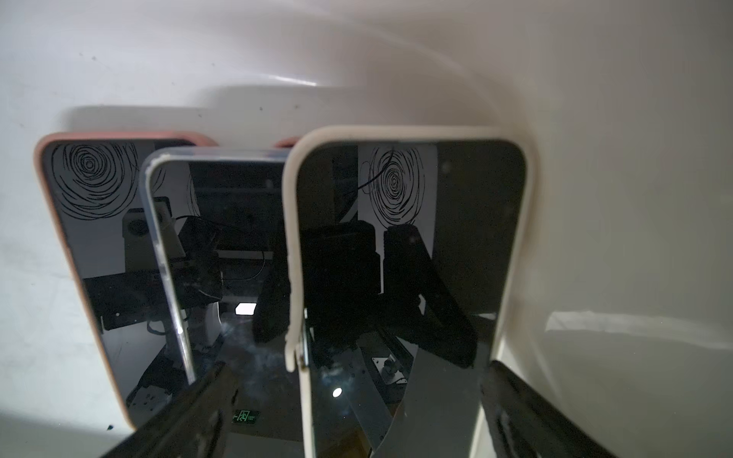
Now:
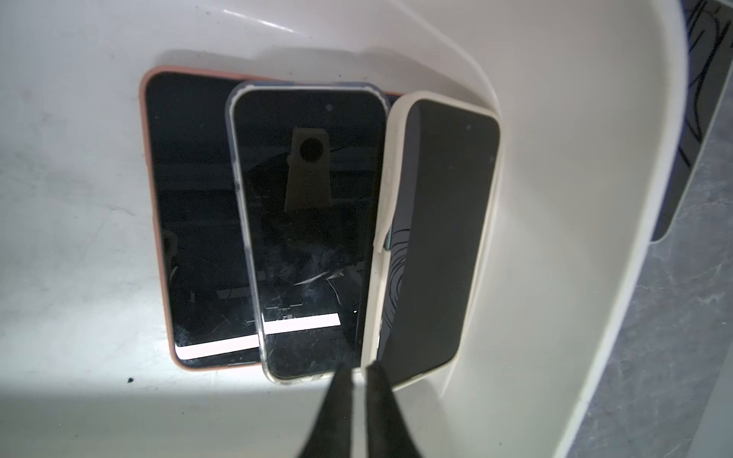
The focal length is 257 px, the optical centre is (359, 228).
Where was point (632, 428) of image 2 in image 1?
out of view
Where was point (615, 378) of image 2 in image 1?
out of view
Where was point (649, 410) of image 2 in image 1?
out of view
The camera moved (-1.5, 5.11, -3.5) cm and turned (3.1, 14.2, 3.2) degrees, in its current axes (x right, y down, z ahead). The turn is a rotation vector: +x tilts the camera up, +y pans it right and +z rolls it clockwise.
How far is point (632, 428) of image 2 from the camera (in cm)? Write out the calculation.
Same point in image 1: out of view, so can't triangulate
Depth: about 26.7 cm
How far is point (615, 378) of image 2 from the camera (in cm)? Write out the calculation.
Same point in image 1: out of view, so can't triangulate
Depth: about 24.4 cm
